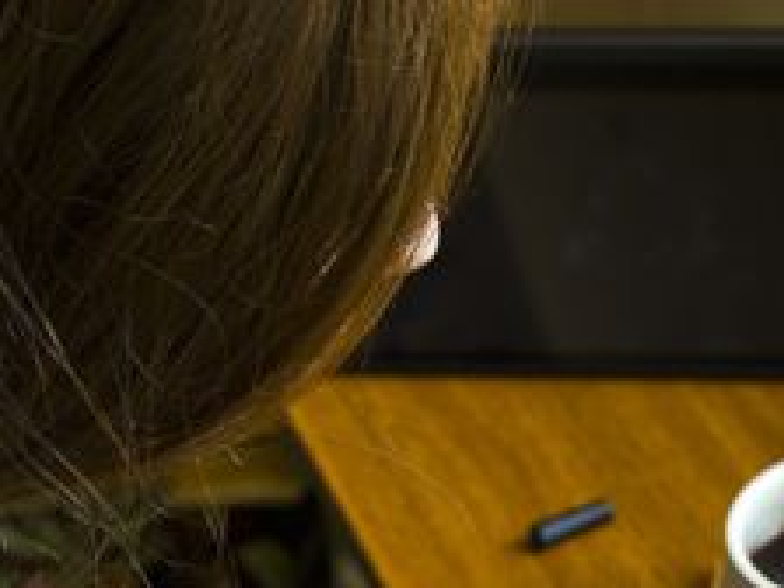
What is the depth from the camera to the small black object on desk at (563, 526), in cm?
94.5
